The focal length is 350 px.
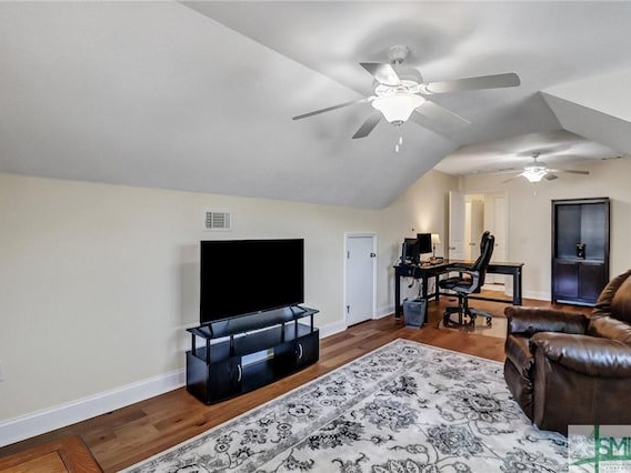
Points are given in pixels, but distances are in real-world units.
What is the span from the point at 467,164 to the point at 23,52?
6.12 metres

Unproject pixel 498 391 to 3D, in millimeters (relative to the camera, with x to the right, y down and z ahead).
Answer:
(1547, 1308, 2913)

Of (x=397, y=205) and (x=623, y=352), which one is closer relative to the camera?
(x=623, y=352)

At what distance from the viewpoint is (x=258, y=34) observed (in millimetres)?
2104

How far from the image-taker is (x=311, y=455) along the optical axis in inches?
84.3

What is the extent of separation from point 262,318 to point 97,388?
4.89ft

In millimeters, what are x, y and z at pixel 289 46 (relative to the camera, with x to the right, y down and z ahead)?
(-161, -1204, 2221)

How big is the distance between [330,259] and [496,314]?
2962mm

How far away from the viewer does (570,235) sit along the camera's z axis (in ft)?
20.3

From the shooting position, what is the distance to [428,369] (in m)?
3.41

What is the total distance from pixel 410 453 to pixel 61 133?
297 centimetres

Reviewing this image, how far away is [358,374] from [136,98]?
9.41 ft

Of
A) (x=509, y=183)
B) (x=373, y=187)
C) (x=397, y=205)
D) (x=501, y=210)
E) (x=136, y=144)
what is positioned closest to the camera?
(x=136, y=144)

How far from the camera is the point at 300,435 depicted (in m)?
2.34

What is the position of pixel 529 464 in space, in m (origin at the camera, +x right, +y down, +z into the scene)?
(1.25, 1.33, 2.00)

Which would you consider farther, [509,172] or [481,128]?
[509,172]

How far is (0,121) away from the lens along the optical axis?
208 cm

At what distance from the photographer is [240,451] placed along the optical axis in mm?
2197

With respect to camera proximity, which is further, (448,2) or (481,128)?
(481,128)

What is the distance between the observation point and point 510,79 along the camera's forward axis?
69.0 inches

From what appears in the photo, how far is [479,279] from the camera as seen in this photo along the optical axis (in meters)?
4.96

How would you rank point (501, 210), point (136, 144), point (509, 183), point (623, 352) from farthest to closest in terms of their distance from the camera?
point (501, 210) → point (509, 183) → point (136, 144) → point (623, 352)

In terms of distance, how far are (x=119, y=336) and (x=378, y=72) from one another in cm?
268
